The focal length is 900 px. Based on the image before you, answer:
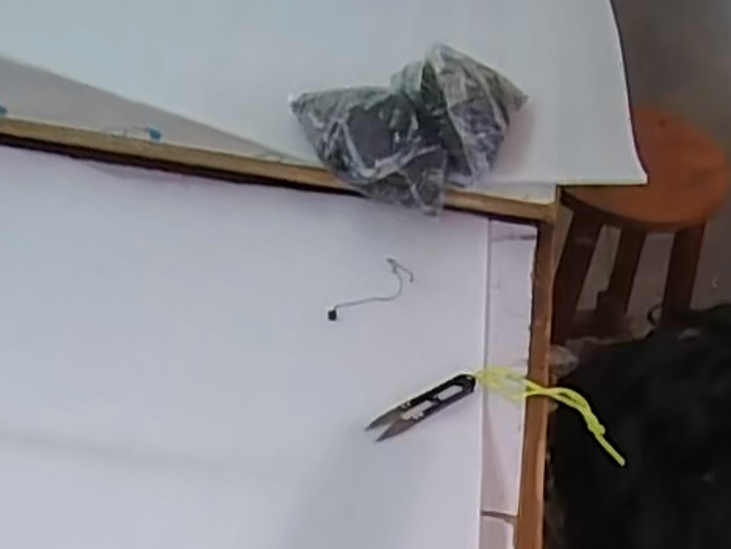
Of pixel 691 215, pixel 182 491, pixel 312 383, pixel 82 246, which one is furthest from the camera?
pixel 691 215

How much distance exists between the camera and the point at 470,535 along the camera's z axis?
0.64 metres

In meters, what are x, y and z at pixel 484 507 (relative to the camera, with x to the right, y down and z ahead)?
(0.087, 0.171, 0.660)

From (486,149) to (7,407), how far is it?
470 mm

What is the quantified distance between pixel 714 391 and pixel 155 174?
0.59 m

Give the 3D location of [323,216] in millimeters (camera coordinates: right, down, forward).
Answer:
(-39, -55, 857)

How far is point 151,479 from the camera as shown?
655 millimetres

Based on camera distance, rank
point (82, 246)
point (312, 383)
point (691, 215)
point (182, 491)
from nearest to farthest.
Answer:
point (182, 491), point (312, 383), point (82, 246), point (691, 215)

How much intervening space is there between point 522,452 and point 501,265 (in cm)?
21.2

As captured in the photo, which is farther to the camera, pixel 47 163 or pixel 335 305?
pixel 47 163

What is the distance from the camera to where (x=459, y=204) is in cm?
87.5

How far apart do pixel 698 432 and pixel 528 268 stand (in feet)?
0.78

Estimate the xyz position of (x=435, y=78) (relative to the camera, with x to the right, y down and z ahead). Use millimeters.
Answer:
(66, -182, 832)

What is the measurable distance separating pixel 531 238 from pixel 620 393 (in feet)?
0.78

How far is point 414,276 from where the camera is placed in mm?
824

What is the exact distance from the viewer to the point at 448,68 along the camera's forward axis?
83.5 centimetres

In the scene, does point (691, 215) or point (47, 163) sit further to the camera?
point (691, 215)

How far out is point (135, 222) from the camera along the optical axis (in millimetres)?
844

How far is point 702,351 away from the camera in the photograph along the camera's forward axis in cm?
100.0

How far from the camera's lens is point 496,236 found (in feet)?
2.88

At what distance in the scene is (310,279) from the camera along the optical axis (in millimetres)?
810
